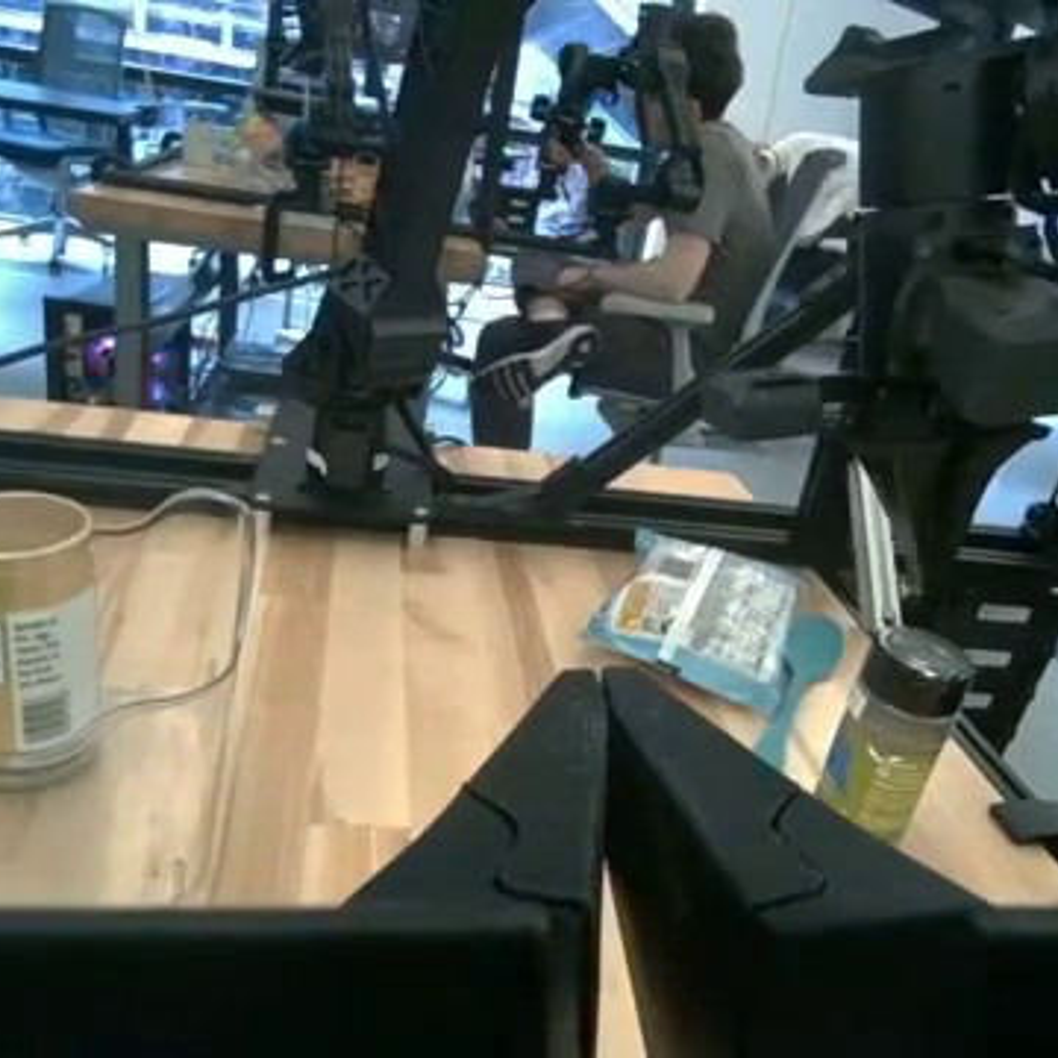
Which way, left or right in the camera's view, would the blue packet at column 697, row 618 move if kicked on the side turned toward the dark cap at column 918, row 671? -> left
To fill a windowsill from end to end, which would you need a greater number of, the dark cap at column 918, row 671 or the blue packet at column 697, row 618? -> the dark cap
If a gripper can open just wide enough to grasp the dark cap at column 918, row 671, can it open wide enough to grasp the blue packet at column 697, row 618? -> no
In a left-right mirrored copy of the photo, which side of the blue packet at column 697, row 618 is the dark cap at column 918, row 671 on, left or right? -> left
